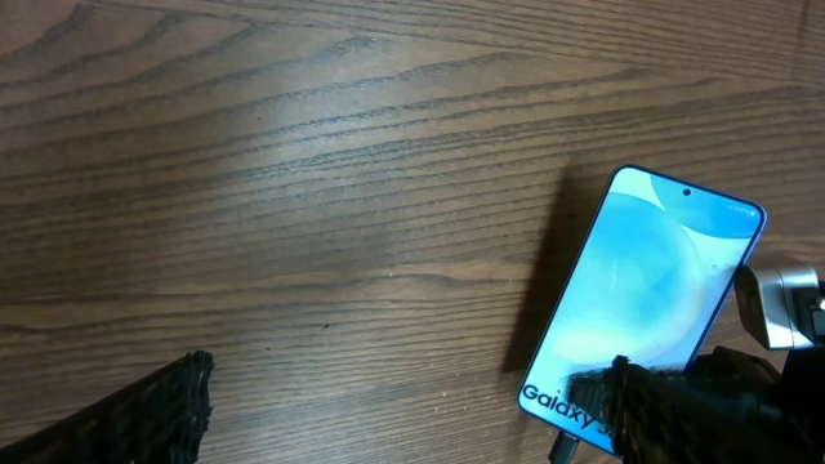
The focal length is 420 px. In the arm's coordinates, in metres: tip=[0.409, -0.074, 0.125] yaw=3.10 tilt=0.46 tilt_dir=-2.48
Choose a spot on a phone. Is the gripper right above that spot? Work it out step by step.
Phone: at (674, 232)
Spot straight below the gripper: (320, 258)
Offset right in the image ≈ 0.180 m
Offset up in the image ≈ 0.013 m
Image right, in the arm's axes = (cos(yaw), sin(yaw)) = (cos(3.10), sin(3.10)) = (-0.999, 0.042)
Image up, in the arm's axes = (-sin(yaw), cos(yaw)) = (-0.042, -0.999)
Move = offset right · image right + offset up · image up = 0.180 · (-0.999, 0.042) + 0.013 · (-0.042, -0.999) = (-0.180, -0.005) m
Target = tip + move = (0.409, -0.074) + (-0.180, -0.005) = (0.229, -0.079) m
Length of the move = √((-0.180)² + (-0.005)²) = 0.180 m
Lined up (within 0.02 m)? 0.180 ≥ 0.02, so no
